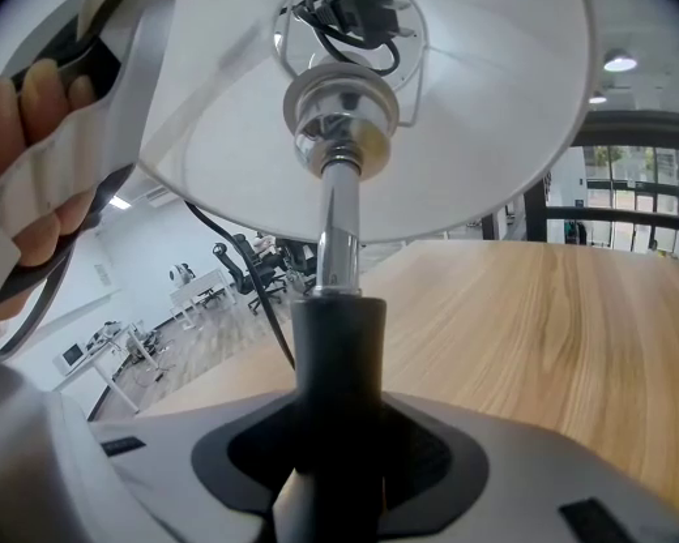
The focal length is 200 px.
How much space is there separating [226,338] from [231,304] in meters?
1.42

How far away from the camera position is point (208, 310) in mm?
3665

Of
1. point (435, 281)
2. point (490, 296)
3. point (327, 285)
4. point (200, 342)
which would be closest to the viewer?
point (327, 285)

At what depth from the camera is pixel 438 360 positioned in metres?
0.18

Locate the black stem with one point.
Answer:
(337, 334)

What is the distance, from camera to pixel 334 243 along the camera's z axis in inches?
3.84

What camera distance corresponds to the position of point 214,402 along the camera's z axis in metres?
0.23

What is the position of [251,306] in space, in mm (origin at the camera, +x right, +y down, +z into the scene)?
(-1359, 519, 2857)

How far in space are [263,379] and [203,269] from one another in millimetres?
4651

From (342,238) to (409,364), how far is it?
169 millimetres

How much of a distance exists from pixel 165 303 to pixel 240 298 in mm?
2097

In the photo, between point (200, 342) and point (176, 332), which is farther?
point (176, 332)

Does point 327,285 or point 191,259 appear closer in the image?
point 327,285

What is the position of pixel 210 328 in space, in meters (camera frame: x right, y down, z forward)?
(-1.968, 0.838, 2.630)

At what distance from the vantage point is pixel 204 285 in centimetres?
324.4

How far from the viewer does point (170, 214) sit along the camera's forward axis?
3700 millimetres

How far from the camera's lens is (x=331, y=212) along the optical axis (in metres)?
0.10

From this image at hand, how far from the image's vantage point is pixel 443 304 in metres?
0.26
